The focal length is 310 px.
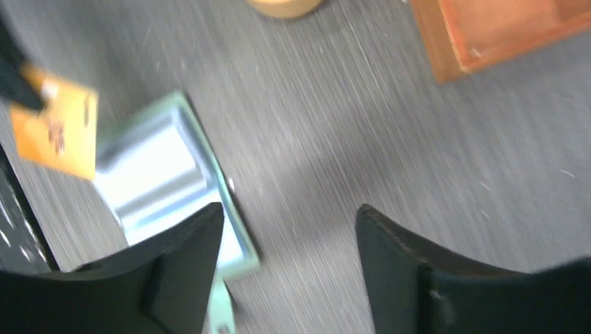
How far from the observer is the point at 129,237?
10.51 inches

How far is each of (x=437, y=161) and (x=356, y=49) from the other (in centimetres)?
10.8

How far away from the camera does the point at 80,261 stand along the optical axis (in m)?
0.288

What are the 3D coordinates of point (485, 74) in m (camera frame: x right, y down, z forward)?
(0.143, -0.070, 0.237)

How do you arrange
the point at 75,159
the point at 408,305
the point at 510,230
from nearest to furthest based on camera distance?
the point at 408,305 → the point at 75,159 → the point at 510,230

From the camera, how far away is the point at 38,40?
0.273m

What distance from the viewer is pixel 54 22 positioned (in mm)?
270

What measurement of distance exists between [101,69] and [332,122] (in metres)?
0.203

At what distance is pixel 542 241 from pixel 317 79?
0.217m

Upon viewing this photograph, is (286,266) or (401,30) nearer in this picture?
(401,30)

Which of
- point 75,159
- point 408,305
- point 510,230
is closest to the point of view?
point 408,305

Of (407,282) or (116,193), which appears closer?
(407,282)

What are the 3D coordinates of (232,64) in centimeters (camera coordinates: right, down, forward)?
(-5.2, -8.4, 25.7)

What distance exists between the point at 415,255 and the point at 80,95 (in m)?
0.212

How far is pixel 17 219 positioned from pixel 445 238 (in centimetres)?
38.5

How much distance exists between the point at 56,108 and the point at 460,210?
298mm

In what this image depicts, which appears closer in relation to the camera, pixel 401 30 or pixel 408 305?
pixel 408 305

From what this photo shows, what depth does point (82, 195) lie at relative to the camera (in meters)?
0.281

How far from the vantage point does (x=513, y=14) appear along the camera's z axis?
0.733 feet

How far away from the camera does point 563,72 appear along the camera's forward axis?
23.1 centimetres

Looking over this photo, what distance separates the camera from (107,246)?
28.3 cm

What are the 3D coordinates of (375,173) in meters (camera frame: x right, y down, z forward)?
(0.064, 0.005, 0.252)

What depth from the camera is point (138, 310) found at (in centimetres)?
7.5
